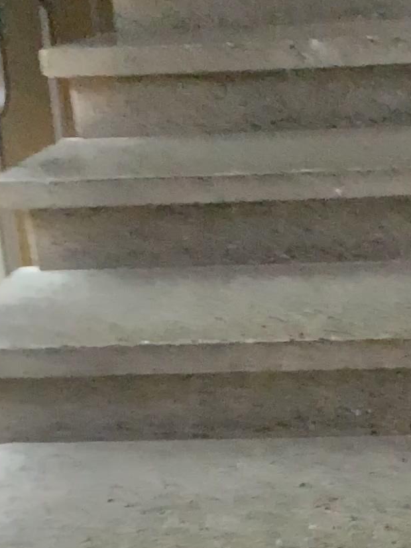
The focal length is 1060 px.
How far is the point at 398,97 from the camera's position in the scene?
189 cm

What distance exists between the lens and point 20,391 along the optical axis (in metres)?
1.51

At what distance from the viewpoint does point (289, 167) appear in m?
1.73

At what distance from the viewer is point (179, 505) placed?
1317mm

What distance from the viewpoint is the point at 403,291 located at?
143 cm

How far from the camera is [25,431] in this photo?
1.51 m

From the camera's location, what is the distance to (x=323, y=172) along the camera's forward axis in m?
1.71

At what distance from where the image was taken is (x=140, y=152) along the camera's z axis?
6.01 ft

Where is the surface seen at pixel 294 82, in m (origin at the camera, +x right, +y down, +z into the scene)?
(0.16, -0.35, 1.97)

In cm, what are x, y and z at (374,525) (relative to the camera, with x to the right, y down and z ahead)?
(20, 30, 123)

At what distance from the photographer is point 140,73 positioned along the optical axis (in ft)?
6.41
